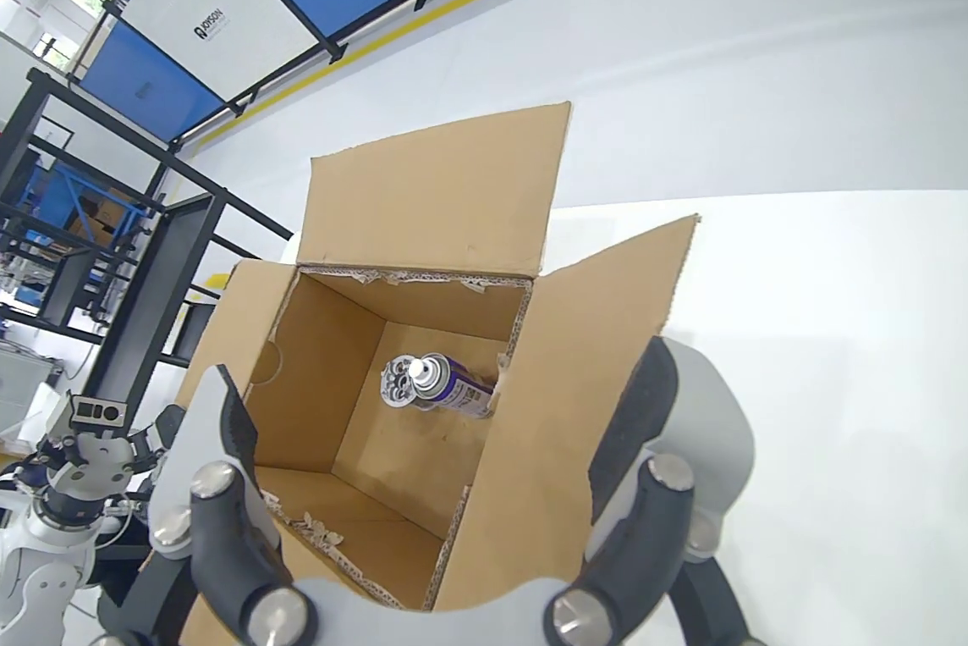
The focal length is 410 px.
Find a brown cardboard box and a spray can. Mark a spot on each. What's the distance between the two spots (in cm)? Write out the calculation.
Brown cardboard box: pixel (422, 241), depth ≈ 33.1 cm
Spray can: pixel (441, 381), depth ≈ 35.3 cm
Difference in the image plane ≈ 11.7 cm
Depth difference = 35.3 - 33.1 = 2.2 cm
Distance = √(difference in the image plane² + depth difference²) = √(11.7² + 2.2²) = 11.9 cm
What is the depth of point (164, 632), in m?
0.069
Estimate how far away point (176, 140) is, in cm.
366.1
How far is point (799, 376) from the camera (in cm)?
29.5
